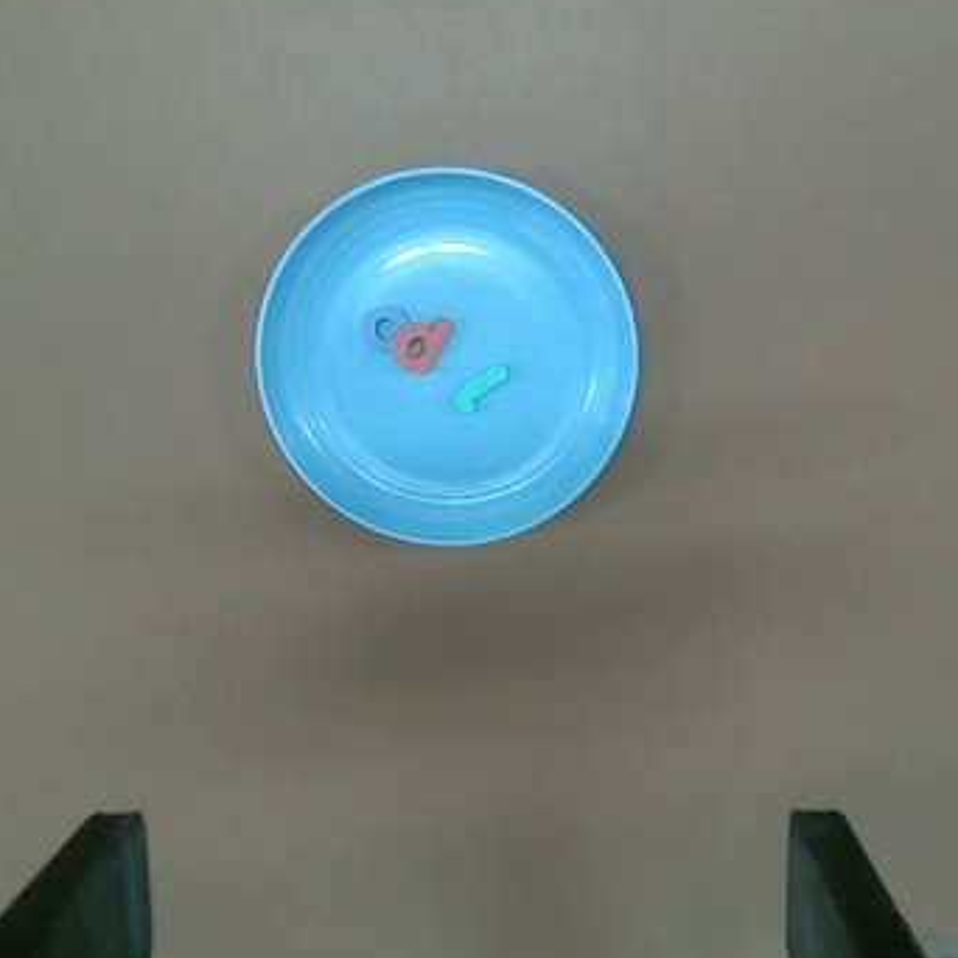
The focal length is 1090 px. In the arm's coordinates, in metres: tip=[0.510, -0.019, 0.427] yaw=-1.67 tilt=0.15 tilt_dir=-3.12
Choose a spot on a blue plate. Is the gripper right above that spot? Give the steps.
Blue plate: at (449, 334)
Where the gripper would land: (505, 352)
Error right in the image ≈ -0.029 m
Error up in the image ≈ 0.011 m
Image right, in the arm's axes = (cos(yaw), sin(yaw)) = (cos(-1.67), sin(-1.67)) = (-0.099, -0.995)
Image up, in the arm's axes = (-sin(yaw), cos(yaw)) = (0.995, -0.099)
Move = error right × image right + error up × image up = -0.029 × (-0.099, -0.995) + 0.011 × (0.995, -0.099) = (0.014, 0.028) m
Goal = tip + move = (0.510, -0.019) + (0.014, 0.028) = (0.524, 0.009) m
Distance to move = √(0.014² + 0.028²) = 0.031 m
Lined up (within 0.02 m)? 0.031 ≥ 0.02, so no
